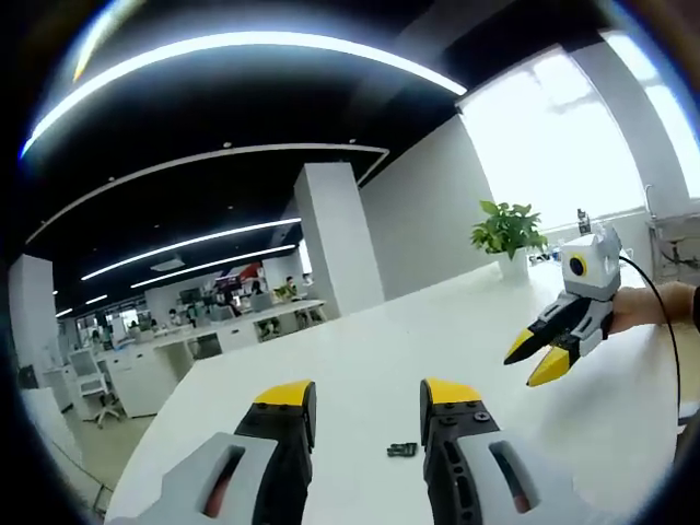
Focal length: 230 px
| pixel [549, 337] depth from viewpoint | 0.2 meters |
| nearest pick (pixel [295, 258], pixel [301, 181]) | pixel [301, 181] |
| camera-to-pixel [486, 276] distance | 1.2 meters |
